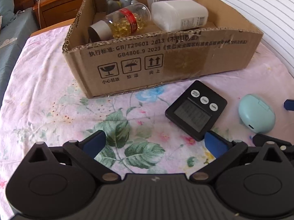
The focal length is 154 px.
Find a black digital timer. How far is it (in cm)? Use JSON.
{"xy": [196, 109], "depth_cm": 17.0}
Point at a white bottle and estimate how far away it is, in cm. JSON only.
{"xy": [180, 14], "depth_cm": 21.3}
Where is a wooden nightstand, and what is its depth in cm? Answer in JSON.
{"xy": [64, 0], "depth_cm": 71.0}
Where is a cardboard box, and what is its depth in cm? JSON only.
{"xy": [157, 60], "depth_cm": 15.9}
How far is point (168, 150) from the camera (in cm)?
14.9
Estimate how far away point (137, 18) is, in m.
0.202
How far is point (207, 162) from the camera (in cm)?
14.1
